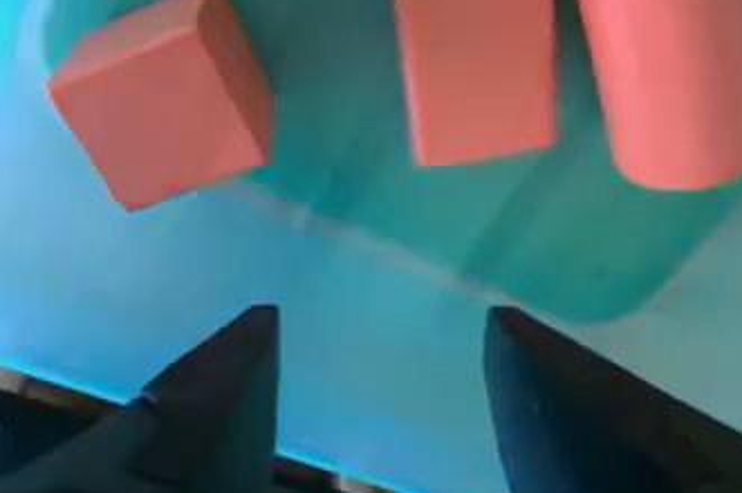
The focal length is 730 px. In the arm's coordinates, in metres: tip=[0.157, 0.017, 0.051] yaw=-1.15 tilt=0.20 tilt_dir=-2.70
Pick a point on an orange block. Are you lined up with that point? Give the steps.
Orange block: at (160, 97)
Going straight down, the gripper lands at: (370, 140)
Error right in the image ≈ -0.040 m
Error up in the image ≈ 0.023 m
Image right, in the arm's axes = (cos(yaw), sin(yaw)) = (cos(-1.15), sin(-1.15)) = (0.408, -0.913)
Image up, in the arm's axes = (-sin(yaw), cos(yaw)) = (0.913, 0.408)
Move = error right × image right + error up × image up = -0.040 × (0.408, -0.913) + 0.023 × (0.913, 0.408) = (0.005, 0.046) m
New position = tip + move = (0.157, 0.017) + (0.005, 0.046) = (0.162, 0.063) m
Length of the move = √(0.005² + 0.046²) = 0.046 m
Lined up (within 0.02 m)? 0.046 ≥ 0.02, so no
